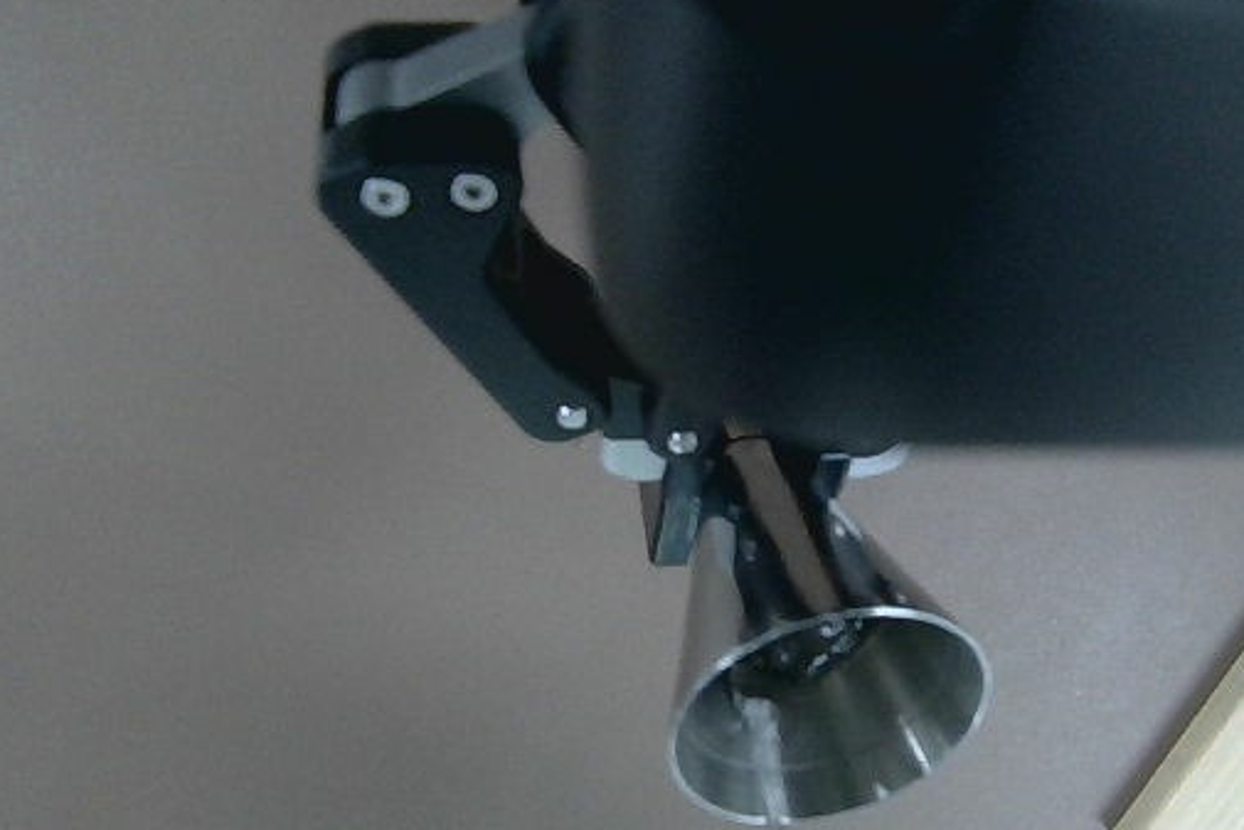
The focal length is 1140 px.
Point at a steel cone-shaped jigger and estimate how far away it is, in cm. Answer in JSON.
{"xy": [806, 619], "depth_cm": 15.7}
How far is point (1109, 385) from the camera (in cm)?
5.7
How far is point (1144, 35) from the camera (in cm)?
5.3
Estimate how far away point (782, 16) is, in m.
0.05
